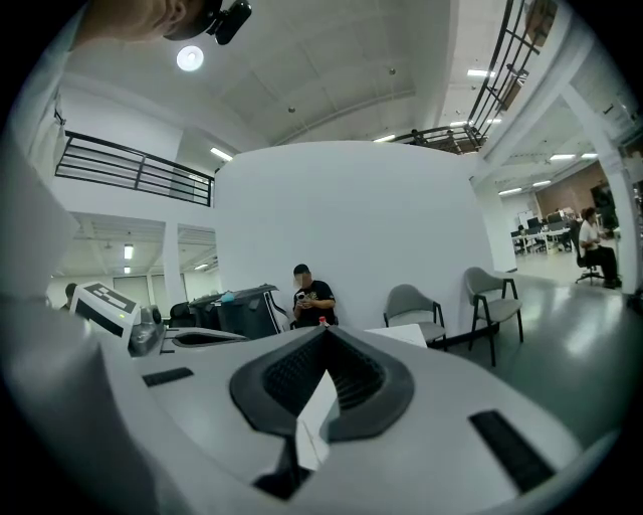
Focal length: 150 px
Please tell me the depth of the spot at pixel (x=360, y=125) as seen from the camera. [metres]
4.73
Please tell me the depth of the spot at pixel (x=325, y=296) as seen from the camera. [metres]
1.57
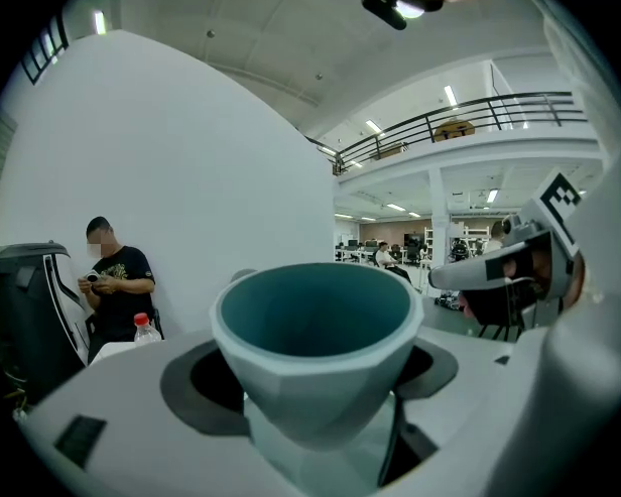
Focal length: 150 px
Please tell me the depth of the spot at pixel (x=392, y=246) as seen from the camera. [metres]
7.19
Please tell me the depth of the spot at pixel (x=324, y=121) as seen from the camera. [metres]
4.51
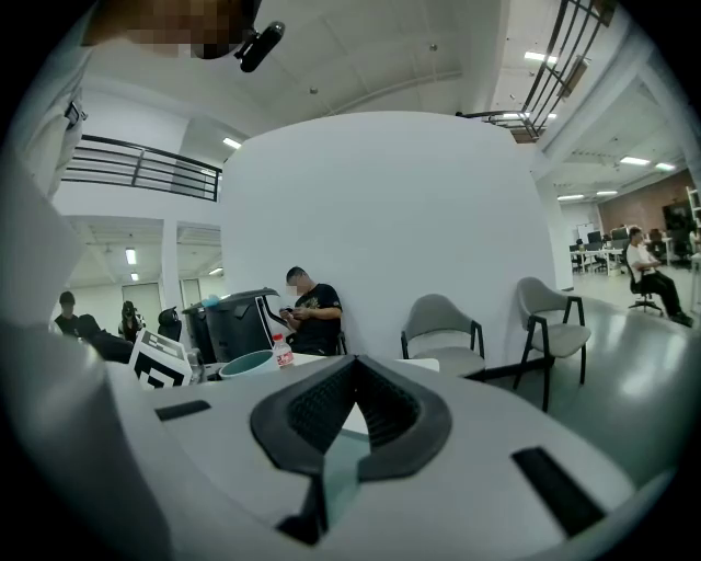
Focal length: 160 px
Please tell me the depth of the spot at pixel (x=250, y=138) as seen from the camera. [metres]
1.99
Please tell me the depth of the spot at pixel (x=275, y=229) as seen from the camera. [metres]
1.75
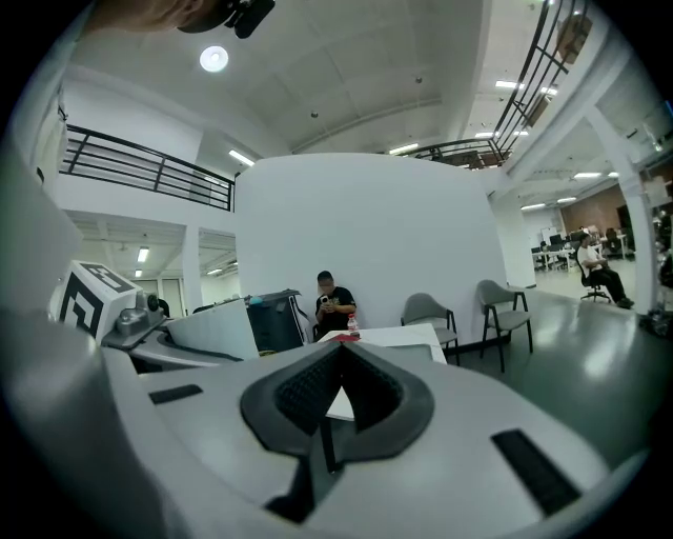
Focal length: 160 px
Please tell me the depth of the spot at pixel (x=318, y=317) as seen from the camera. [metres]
1.77
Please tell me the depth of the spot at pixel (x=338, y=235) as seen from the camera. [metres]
1.99
